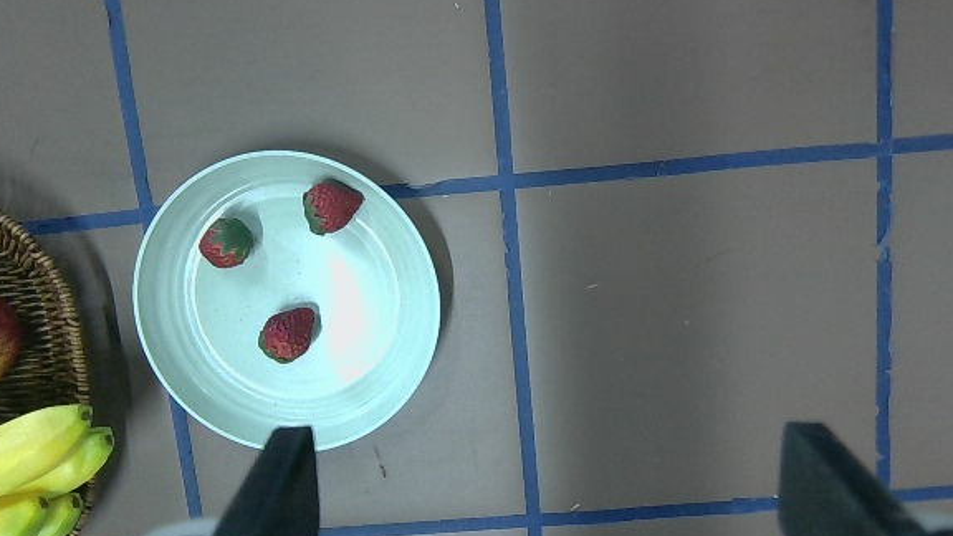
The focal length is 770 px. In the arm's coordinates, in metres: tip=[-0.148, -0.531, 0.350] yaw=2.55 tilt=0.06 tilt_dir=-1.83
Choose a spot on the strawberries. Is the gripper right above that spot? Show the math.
Strawberries: at (229, 242)
Spot straight below the gripper: (531, 231)
Offset right in the picture ≈ -0.187 m
Offset up in the picture ≈ -0.001 m
Picture right, in the arm's axes = (cos(yaw), sin(yaw)) = (cos(2.55), sin(2.55)) = (-0.830, 0.558)
Picture up, in the arm's axes = (-sin(yaw), cos(yaw)) = (-0.558, -0.830)
Move = offset right × picture right + offset up × picture up = -0.187 × (-0.830, 0.558) + (-0.001) × (-0.558, -0.830) = (0.156, -0.104) m
Target = tip + move = (-0.148, -0.531) + (0.156, -0.104) = (0.008, -0.635) m
Length of the move = √(0.156² + (-0.104)²) = 0.187 m
Lined up (within 0.02 m)? 0.187 ≥ 0.02, so no
